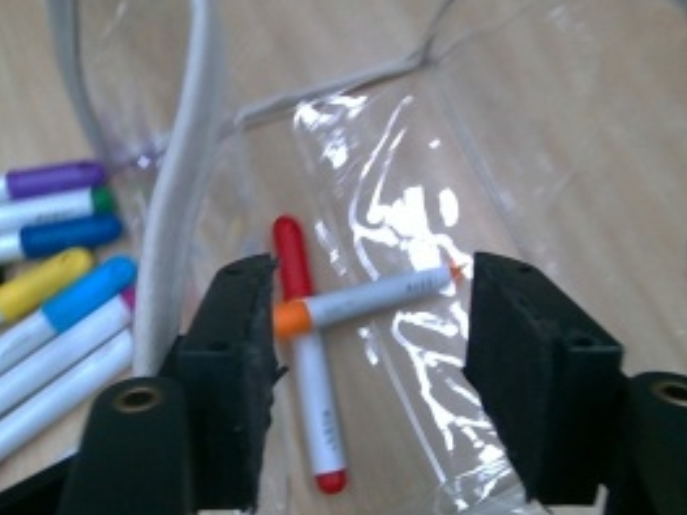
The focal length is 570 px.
1. Compared with point (16, 342), is point (610, 235) farther from the camera?
[A] Yes [B] No
[A] Yes
2. How far would I have to move to get from point (16, 342) to the orange-capped marker at (365, 300) in a straight line?
[A] 30.2 cm [B] 16.4 cm [C] 8.8 cm
[B] 16.4 cm
3. Where along the depth axis is the orange-capped marker at (365, 300), counting from the camera?
[A] 115.2 cm [B] 45.1 cm [C] 28.3 cm [D] 72.1 cm
[C] 28.3 cm
4. Point (685, 89) farther than point (297, 222) by?
[A] 7.2 cm [B] 3.4 cm
[A] 7.2 cm
5. closest to cam between point (300, 1) and point (383, 461)?
[A] point (300, 1) [B] point (383, 461)
[B] point (383, 461)
6. Is point (441, 287) nearer than 13 cm to the camera or not?
[A] Yes [B] No
[B] No
